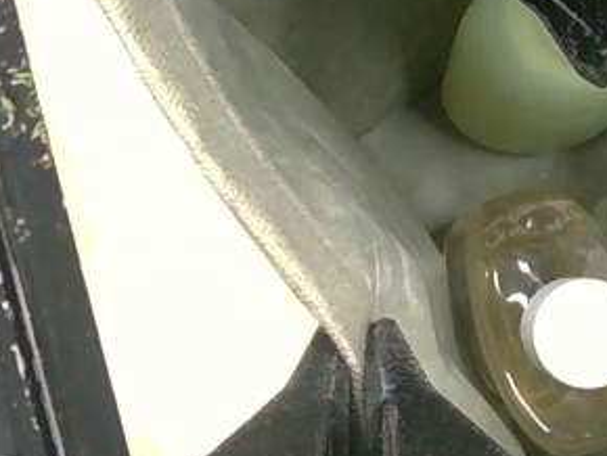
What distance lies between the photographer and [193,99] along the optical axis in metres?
0.13

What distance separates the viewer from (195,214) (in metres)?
0.42

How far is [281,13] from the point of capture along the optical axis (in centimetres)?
25.6

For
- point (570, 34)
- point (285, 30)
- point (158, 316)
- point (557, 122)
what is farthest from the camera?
point (158, 316)

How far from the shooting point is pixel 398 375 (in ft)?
0.37

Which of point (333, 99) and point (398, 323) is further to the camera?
point (333, 99)

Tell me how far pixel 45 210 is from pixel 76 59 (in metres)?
0.08

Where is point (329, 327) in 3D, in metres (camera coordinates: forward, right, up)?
(0.126, 0.004, -0.015)

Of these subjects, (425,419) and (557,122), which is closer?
(425,419)

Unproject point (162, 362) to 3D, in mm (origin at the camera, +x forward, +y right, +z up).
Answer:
(415, -70, -67)

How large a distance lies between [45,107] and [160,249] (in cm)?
9.3

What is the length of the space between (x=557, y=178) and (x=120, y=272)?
0.22 meters

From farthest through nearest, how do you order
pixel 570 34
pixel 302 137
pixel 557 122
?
pixel 557 122 → pixel 570 34 → pixel 302 137

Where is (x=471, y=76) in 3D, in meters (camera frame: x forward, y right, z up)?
(0.307, 0.064, 0.057)

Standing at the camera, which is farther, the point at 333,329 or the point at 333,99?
the point at 333,99

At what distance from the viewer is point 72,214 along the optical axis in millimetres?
422

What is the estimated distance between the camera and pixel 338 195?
0.17 metres

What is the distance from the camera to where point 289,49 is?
0.28 metres

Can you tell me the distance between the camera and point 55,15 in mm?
427

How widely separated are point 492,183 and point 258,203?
0.29 m

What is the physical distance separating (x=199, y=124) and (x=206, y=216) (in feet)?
0.94

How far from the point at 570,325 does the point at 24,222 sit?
29.9 cm

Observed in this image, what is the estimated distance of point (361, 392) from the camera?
0.11 meters
